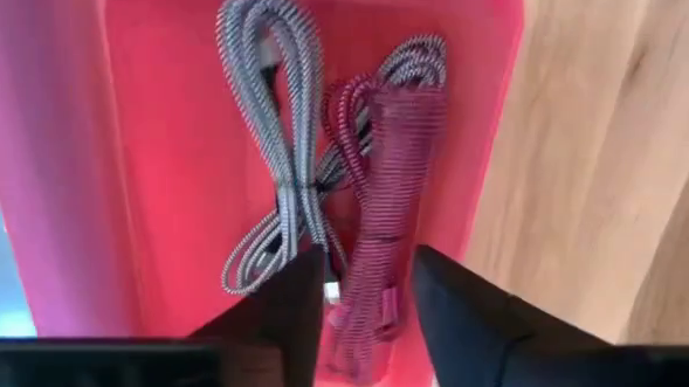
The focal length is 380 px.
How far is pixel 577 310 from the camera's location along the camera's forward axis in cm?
21.8

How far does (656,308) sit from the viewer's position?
21.3 centimetres

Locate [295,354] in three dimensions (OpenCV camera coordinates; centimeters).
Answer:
(-0.9, 2.8, 6.5)

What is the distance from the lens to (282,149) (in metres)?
0.179

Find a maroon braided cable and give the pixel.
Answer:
(384, 189)

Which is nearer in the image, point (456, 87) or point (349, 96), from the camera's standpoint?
point (349, 96)

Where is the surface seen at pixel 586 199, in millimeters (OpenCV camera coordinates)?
(123, 3, 193)

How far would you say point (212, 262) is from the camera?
226 millimetres

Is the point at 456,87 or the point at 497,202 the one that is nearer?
the point at 456,87

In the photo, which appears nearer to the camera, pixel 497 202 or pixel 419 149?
pixel 419 149

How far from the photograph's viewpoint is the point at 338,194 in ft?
0.583

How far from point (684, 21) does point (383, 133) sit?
0.135 m

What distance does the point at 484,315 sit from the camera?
0.216 feet

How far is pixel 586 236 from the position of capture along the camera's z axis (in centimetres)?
20.0

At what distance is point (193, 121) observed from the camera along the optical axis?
194 millimetres

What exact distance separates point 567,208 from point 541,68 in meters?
0.073

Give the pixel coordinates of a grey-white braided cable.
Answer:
(276, 142)

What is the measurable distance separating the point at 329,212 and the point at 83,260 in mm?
129

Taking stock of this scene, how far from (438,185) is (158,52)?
153mm
